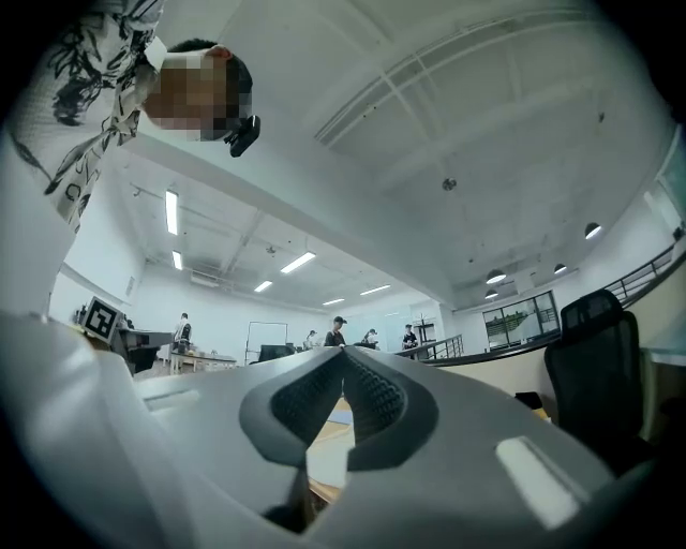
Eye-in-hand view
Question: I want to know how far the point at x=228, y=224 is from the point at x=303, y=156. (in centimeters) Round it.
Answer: The distance is about 247 cm.

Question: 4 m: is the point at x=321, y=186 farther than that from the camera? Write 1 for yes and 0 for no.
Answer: 0

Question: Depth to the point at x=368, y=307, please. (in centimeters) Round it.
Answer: It's roughly 621 cm from the lens.

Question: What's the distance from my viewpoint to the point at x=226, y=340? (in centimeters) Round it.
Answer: 428 cm.

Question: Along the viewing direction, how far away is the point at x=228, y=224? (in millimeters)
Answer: Looks like 2933 mm.

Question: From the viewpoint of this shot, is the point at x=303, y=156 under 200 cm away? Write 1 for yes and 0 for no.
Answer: 1

